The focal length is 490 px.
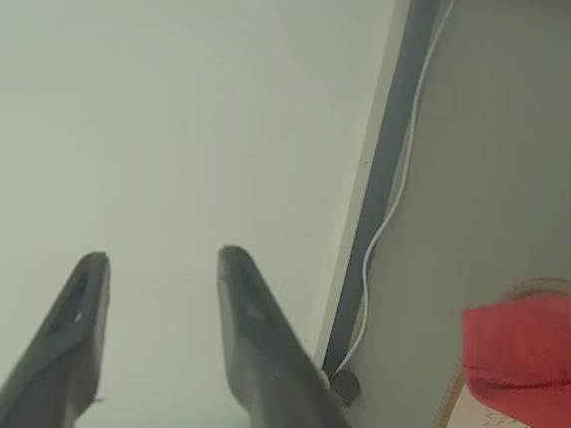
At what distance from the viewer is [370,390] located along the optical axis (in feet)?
3.235

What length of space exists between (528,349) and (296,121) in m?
0.465

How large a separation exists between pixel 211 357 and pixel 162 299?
183 mm

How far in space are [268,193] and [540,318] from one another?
0.469 meters

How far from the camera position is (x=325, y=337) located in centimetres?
100.8

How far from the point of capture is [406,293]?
2.827 ft

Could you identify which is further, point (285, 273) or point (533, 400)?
point (285, 273)

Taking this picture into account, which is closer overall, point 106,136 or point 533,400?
point 533,400

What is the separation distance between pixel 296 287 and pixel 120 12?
1.856 feet

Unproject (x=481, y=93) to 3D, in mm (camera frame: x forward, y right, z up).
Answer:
(697, 240, 153)

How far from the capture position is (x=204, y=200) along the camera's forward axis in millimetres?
759

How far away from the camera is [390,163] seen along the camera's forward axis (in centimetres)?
85.3

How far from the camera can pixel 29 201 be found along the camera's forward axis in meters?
0.641

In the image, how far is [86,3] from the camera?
0.555 m

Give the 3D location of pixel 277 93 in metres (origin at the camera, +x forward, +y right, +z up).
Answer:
(0.721, -0.015, 0.173)

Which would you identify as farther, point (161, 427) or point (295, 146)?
point (161, 427)

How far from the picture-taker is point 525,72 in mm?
632

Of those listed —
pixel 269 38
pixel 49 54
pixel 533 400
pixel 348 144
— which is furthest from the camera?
pixel 348 144

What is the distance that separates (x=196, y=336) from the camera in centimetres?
89.3

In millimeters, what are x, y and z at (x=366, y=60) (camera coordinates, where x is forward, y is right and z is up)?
(755, 110, 221)

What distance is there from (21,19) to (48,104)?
10.9cm

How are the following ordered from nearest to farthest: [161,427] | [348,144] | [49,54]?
[49,54] < [348,144] < [161,427]

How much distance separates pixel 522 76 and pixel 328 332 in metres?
0.565
